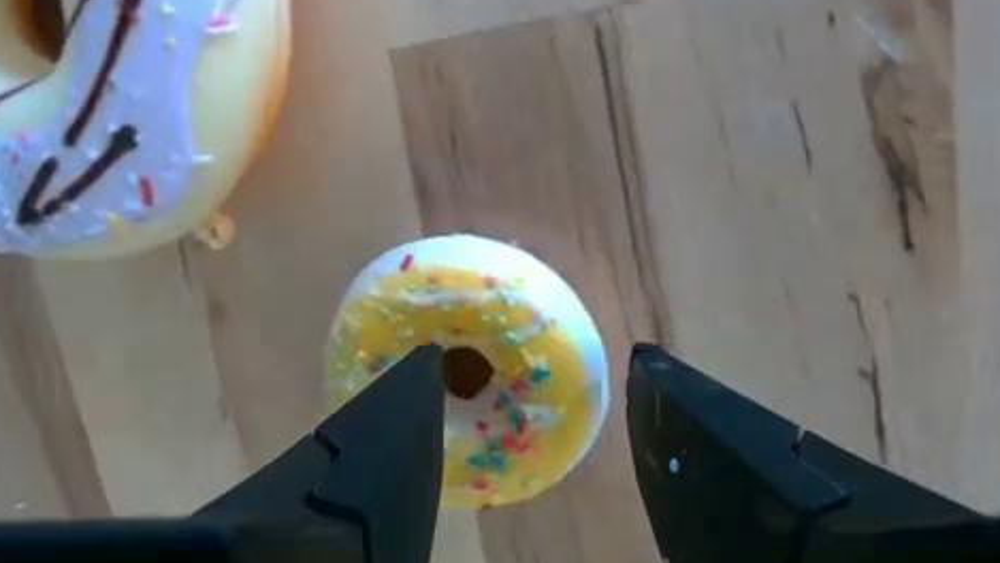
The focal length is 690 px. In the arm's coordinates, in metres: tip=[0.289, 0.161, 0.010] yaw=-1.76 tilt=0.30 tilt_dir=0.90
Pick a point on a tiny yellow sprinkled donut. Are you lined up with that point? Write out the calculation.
Tiny yellow sprinkled donut: at (465, 397)
Going straight down, the gripper lands at: (541, 368)
Gap right in the picture ≈ -0.013 m
Gap up in the picture ≈ -0.008 m
Picture right, in the arm's axes = (cos(yaw), sin(yaw)) = (cos(-1.76), sin(-1.76)) = (-0.188, -0.982)
Picture up, in the arm's axes = (-sin(yaw), cos(yaw)) = (0.982, -0.188)
Move = gap right × picture right + gap up × picture up = -0.013 × (-0.188, -0.982) + (-0.008) × (0.982, -0.188) = (-0.005, 0.014) m
Goal = tip + move = (0.289, 0.161) + (-0.005, 0.014) = (0.284, 0.175) m
Length of the move = √((-0.005)² + 0.014²) = 0.015 m
Lined up (within 0.02 m)? 0.015 < 0.02, so yes
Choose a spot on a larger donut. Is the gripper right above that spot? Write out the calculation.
Larger donut: at (18, 41)
Going straight down, the gripper lands at: (541, 368)
Gap right in the picture ≈ -0.088 m
Gap up in the picture ≈ 0.051 m
Picture right, in the arm's axes = (cos(yaw), sin(yaw)) = (cos(-1.76), sin(-1.76)) = (-0.188, -0.982)
Picture up, in the arm's axes = (-sin(yaw), cos(yaw)) = (0.982, -0.188)
Move = gap right × picture right + gap up × picture up = -0.088 × (-0.188, -0.982) + 0.051 × (0.982, -0.188) = (0.067, 0.077) m
Goal = tip + move = (0.289, 0.161) + (0.067, 0.077) = (0.356, 0.238) m
Length of the move = √(0.067² + 0.077²) = 0.102 m
Lined up (within 0.02 m)? 0.102 ≥ 0.02, so no
